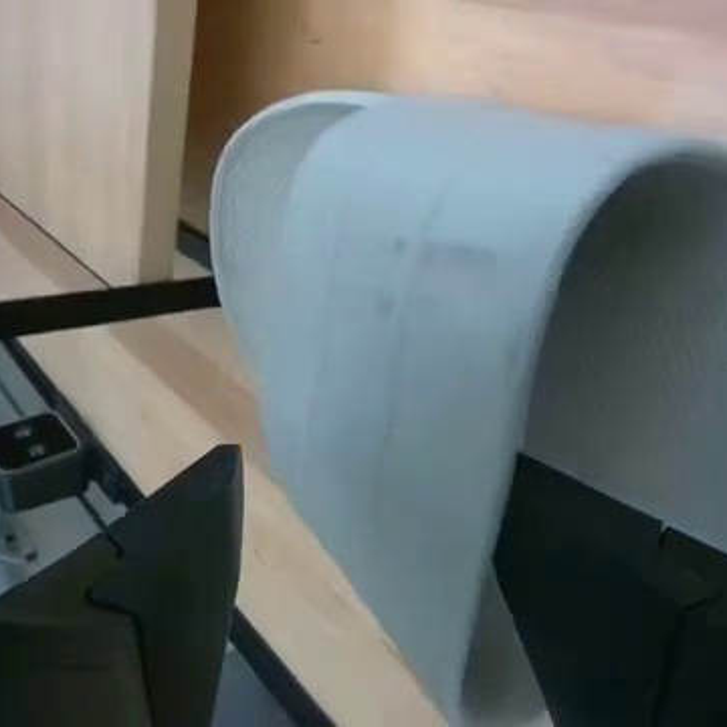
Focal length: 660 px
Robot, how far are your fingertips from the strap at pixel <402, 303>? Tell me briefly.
roughly 2.9 cm

